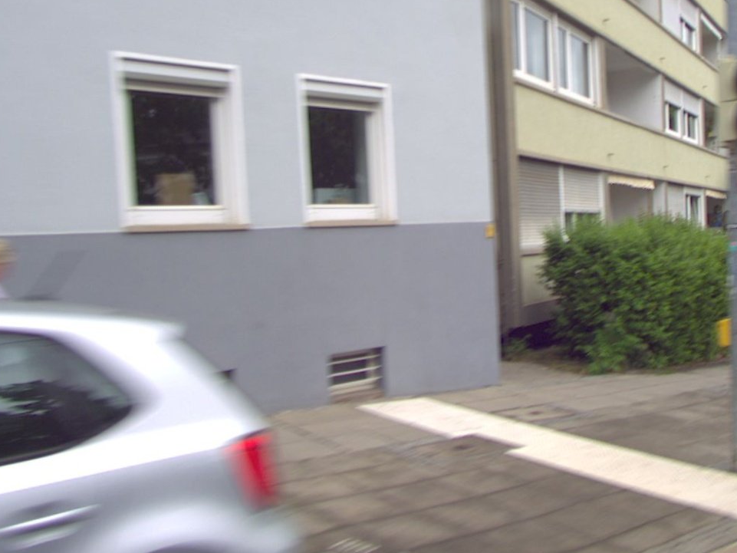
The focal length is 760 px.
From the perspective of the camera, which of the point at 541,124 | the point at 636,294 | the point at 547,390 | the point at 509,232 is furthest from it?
the point at 541,124

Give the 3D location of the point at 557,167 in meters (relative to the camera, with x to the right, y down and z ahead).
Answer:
(3.52, -1.95, 13.87)

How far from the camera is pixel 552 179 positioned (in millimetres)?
13732

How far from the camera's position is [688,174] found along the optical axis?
842 inches

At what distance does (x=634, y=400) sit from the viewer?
8577 millimetres

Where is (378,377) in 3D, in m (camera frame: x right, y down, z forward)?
(0.13, 1.10, 8.60)

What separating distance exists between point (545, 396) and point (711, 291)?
4.62 meters

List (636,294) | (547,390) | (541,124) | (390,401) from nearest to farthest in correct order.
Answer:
(390,401) → (547,390) → (636,294) → (541,124)

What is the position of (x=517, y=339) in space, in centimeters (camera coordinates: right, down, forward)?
(244, 99, 1224)

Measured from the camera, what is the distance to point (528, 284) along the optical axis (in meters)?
12.6

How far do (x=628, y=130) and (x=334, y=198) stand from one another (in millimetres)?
10322

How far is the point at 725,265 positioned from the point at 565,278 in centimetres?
309

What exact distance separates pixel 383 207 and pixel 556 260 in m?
3.93

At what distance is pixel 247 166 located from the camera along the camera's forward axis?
750cm

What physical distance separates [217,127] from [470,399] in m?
3.87

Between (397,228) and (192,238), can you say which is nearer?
(192,238)

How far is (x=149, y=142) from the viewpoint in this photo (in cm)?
1207

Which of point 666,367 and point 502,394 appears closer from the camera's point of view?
point 502,394

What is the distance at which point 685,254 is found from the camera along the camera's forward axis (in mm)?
11163

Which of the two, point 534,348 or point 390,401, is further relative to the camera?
point 534,348

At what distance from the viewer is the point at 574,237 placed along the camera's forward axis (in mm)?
11484

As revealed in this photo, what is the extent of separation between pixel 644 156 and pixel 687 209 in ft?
15.0

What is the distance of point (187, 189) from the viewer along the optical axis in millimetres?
7444
